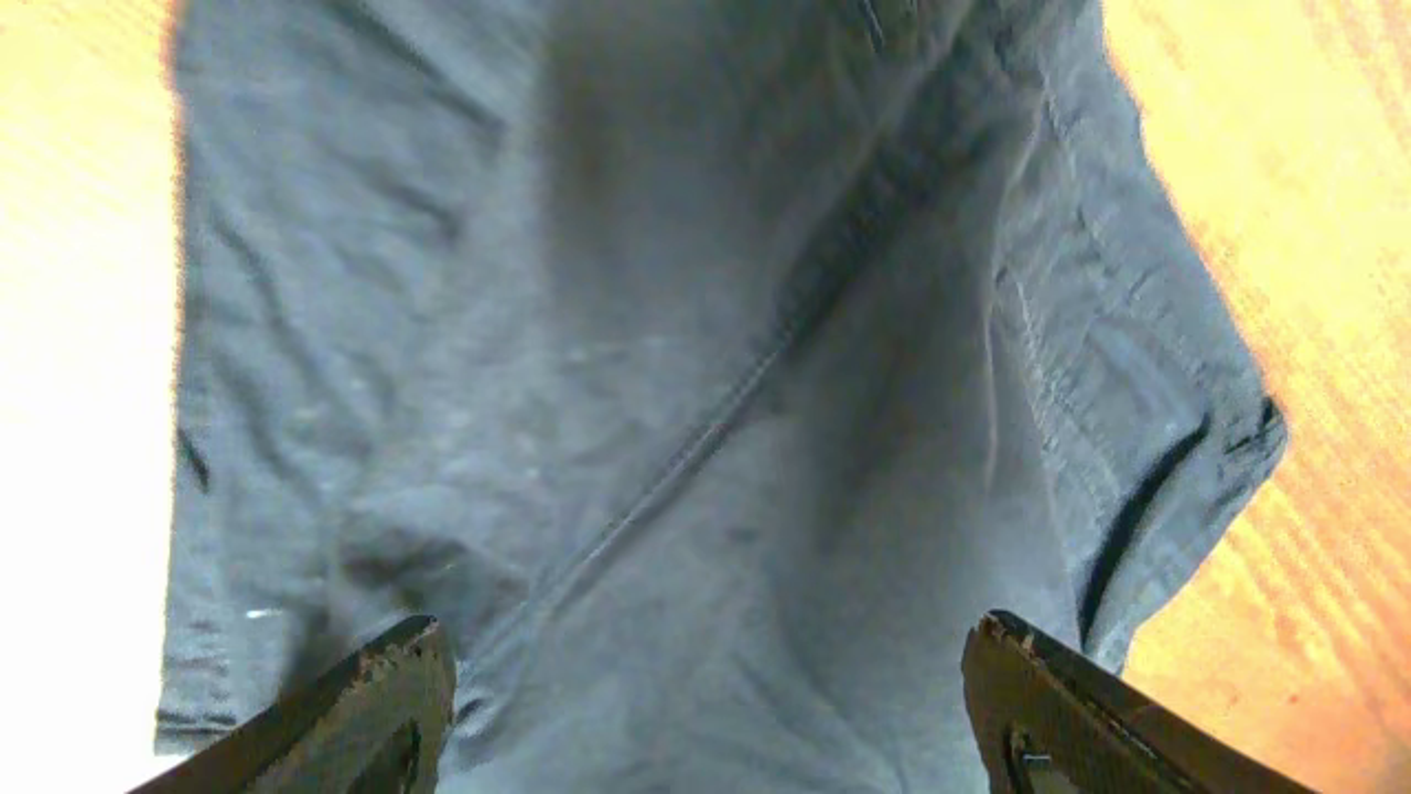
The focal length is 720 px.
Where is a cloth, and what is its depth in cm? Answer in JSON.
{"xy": [717, 367], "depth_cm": 20.3}
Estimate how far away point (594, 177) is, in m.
0.208
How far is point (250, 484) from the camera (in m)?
0.232
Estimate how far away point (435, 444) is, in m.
0.205
